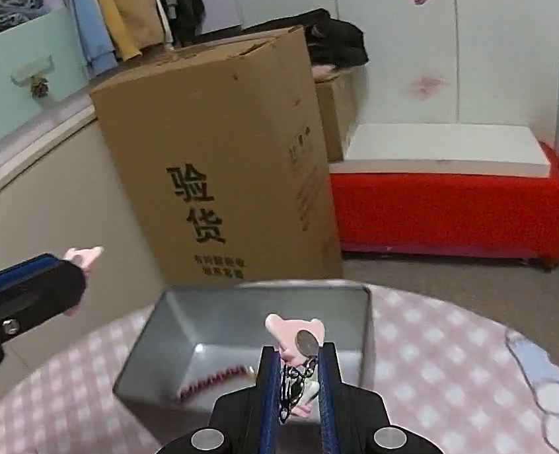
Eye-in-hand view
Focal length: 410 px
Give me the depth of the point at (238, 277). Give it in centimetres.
109.4 centimetres
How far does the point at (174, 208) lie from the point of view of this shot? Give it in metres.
1.022 metres
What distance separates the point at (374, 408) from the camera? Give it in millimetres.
88 millimetres
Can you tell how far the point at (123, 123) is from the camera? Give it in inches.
35.6 inches
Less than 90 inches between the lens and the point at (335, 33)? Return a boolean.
true
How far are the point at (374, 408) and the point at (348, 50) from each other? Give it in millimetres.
1244 millimetres
